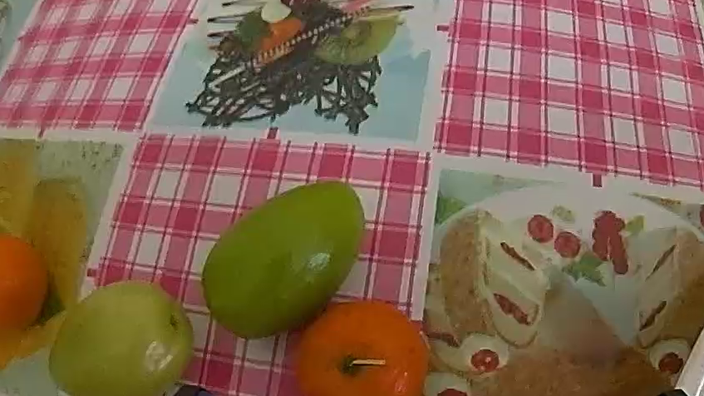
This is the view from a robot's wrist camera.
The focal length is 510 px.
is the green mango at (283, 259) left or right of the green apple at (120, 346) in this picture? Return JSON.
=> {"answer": "right"}
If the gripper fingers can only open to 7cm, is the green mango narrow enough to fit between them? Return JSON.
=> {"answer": true}
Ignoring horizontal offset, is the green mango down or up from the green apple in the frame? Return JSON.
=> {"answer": "up"}
